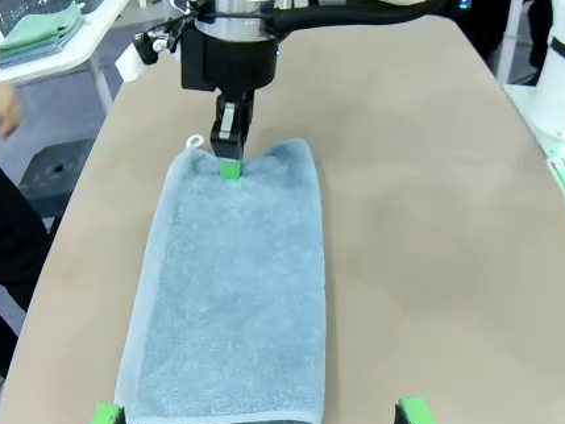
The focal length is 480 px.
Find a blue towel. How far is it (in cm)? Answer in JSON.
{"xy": [225, 346], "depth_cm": 41.0}
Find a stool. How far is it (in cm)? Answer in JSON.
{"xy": [53, 174], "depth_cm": 136.6}
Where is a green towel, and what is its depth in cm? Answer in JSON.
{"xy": [38, 30], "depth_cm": 86.4}
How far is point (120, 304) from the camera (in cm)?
45.0
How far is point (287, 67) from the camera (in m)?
0.69
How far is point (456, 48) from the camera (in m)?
0.71
